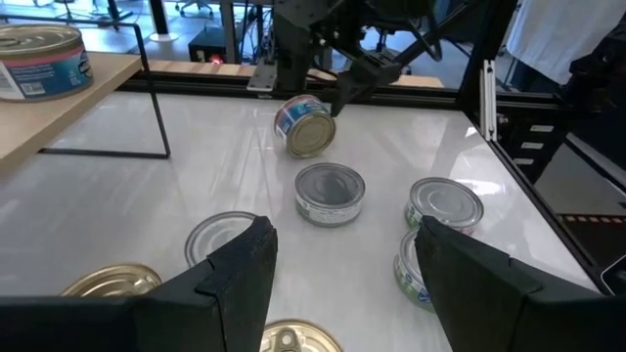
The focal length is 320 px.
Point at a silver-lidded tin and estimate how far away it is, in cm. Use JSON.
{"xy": [329, 184], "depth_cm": 38.9}
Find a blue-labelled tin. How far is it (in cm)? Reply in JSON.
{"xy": [305, 126], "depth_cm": 44.1}
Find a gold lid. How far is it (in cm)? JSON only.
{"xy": [124, 279], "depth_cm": 26.0}
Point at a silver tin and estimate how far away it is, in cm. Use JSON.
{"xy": [213, 233], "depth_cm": 31.8}
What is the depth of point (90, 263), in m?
0.32
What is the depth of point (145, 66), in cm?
38.4
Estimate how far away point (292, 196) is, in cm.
41.9
